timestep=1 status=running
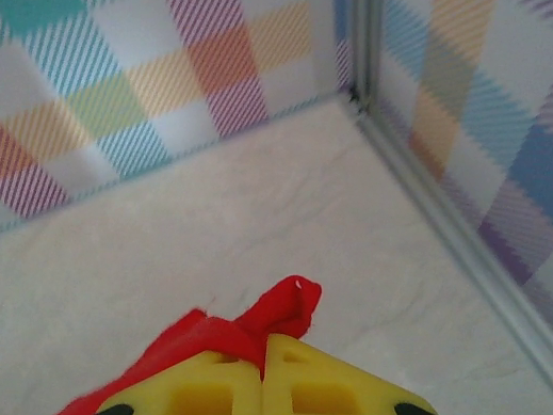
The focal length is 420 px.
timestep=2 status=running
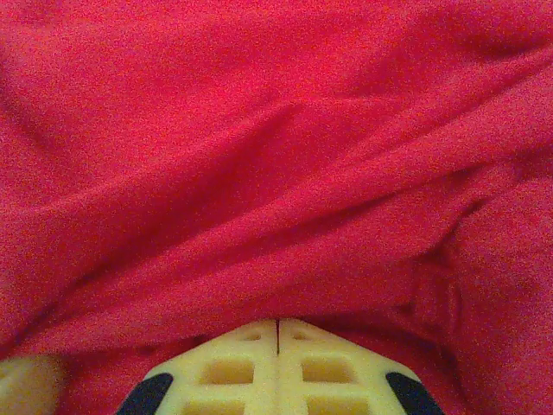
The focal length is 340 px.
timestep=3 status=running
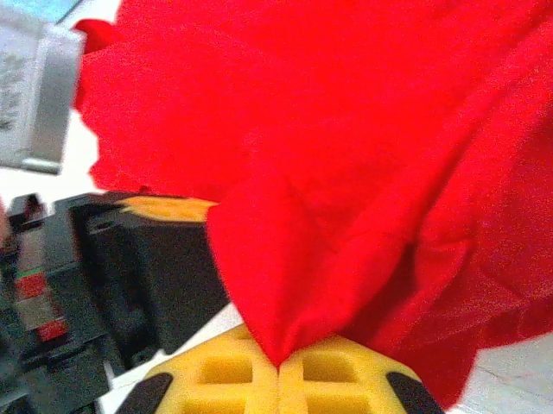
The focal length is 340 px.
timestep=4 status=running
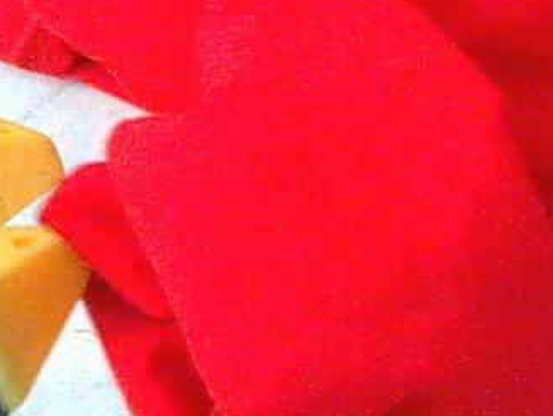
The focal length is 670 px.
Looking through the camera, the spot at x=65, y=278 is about 0.150 m away.
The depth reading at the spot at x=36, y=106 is 0.307 m.
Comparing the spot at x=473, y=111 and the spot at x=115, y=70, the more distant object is the spot at x=115, y=70.
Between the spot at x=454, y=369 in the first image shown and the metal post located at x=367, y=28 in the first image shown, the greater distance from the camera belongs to the metal post located at x=367, y=28 in the first image shown.
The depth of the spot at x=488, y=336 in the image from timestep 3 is 0.130 m.
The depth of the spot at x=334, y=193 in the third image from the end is 0.077 m.
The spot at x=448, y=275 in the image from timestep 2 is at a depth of 0.079 m.
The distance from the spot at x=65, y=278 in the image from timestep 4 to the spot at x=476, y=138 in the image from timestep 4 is 0.093 m.
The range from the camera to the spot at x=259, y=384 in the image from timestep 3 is 0.060 m.
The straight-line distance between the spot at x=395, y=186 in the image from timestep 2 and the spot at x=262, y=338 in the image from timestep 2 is 0.046 m.
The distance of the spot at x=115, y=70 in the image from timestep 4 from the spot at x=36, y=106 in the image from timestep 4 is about 0.089 m.
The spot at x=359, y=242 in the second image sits 0.077 m from the camera.
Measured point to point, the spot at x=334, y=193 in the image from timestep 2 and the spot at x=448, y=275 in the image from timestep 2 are 0.033 m apart.
